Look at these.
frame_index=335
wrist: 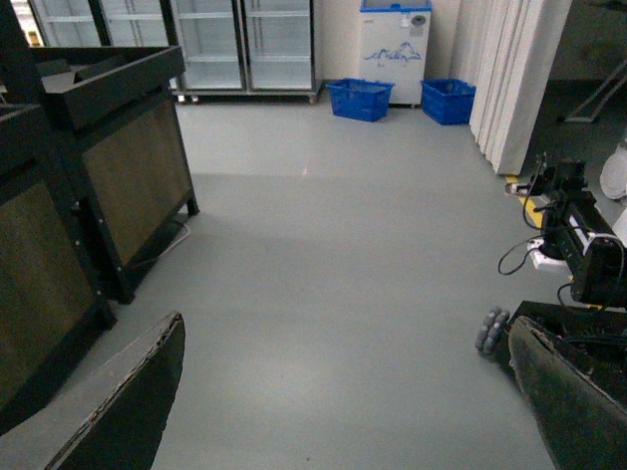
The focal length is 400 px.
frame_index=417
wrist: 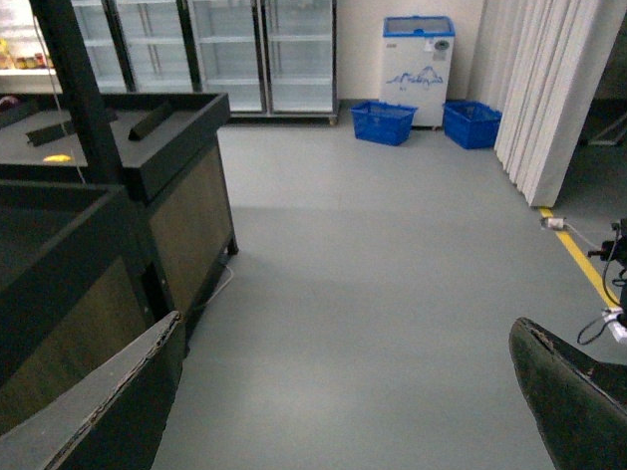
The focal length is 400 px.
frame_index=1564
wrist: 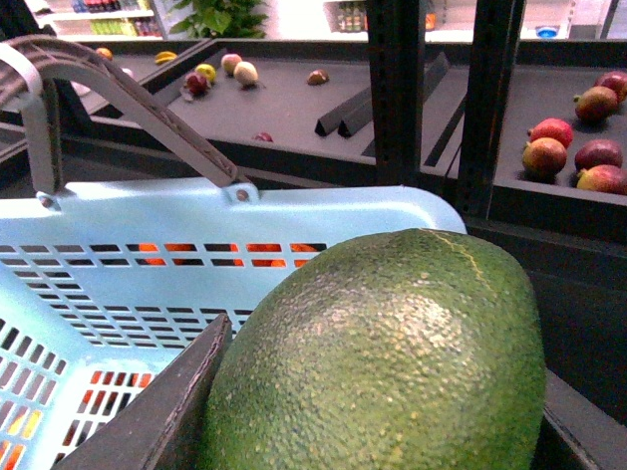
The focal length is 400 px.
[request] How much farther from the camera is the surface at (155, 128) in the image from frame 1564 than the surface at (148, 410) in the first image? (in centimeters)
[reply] 12.0 cm
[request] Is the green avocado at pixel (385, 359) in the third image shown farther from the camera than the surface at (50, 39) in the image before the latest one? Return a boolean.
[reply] false
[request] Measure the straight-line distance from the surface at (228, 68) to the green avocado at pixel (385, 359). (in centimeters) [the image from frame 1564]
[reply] ~161.1 cm
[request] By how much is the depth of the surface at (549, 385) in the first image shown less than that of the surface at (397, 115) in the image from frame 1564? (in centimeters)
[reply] 54.1 cm
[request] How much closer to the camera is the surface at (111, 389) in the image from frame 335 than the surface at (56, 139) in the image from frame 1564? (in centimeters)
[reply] 15.5 cm
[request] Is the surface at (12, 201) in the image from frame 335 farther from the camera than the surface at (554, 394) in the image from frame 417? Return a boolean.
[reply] true
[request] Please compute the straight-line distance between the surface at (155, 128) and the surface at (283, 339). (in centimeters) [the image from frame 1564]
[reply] ~17.1 cm
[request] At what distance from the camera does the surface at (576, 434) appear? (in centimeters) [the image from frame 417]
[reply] ~7.7 cm
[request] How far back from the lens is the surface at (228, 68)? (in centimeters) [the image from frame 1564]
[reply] ~149.7 cm
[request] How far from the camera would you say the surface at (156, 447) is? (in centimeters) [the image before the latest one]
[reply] ~8.6 cm
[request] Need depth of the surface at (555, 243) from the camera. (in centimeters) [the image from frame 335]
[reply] ~92.3 cm
